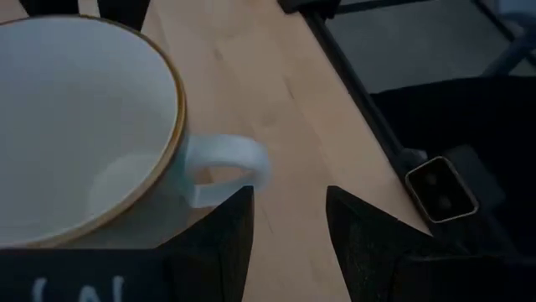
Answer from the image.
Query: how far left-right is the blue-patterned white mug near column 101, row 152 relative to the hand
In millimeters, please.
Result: It comes to 105mm left.
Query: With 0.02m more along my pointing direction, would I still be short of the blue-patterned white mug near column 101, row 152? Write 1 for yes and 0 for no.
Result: 1
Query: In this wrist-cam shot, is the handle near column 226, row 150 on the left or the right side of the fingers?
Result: Left, I think.
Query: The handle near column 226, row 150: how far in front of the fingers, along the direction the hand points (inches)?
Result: 0.5in more.
